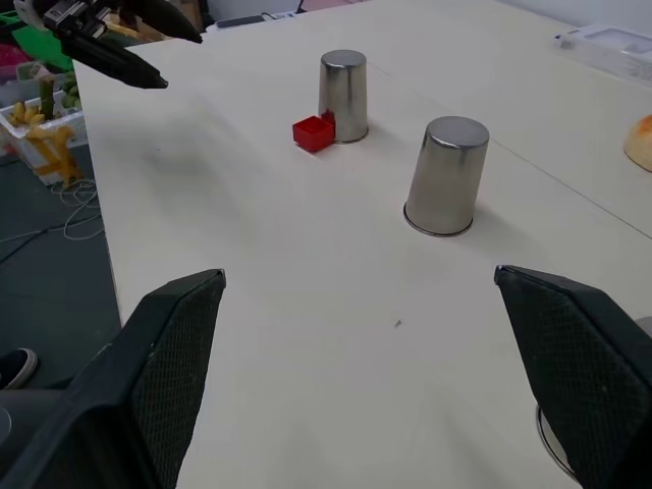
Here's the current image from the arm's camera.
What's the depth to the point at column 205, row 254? It's roughly 31.2cm from the lens.
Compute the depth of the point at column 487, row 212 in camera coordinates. I'd say 34.1cm.
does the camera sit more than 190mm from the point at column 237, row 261 yes
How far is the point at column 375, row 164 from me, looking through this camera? 39.5cm from the camera.
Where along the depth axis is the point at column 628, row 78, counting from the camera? The point at column 628, row 78 sits about 53.0cm away.
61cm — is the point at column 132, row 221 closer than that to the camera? yes
